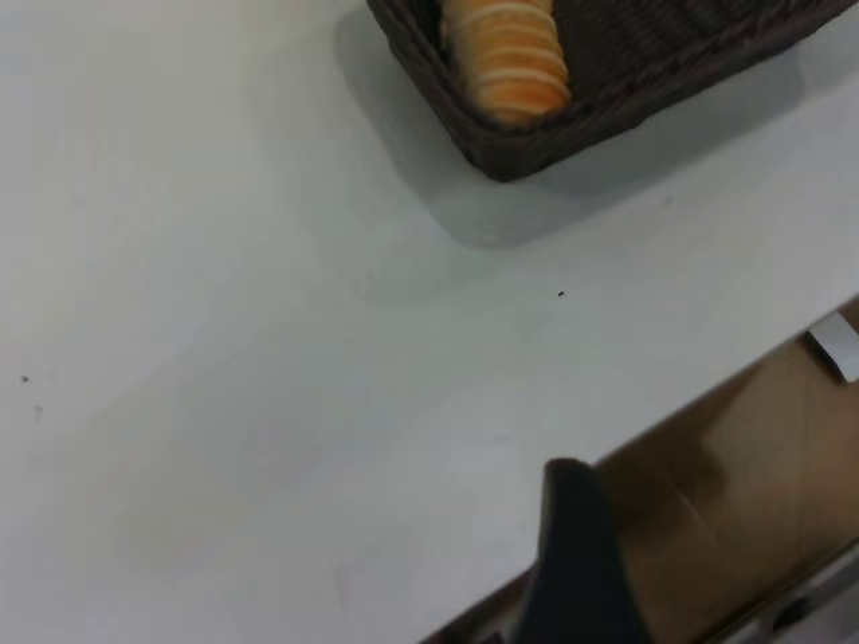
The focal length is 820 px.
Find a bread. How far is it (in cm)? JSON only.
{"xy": [502, 40], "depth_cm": 44.8}
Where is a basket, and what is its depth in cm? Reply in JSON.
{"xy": [627, 57], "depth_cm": 51.5}
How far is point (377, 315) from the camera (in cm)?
46.0
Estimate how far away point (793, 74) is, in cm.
51.0
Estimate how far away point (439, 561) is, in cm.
41.2
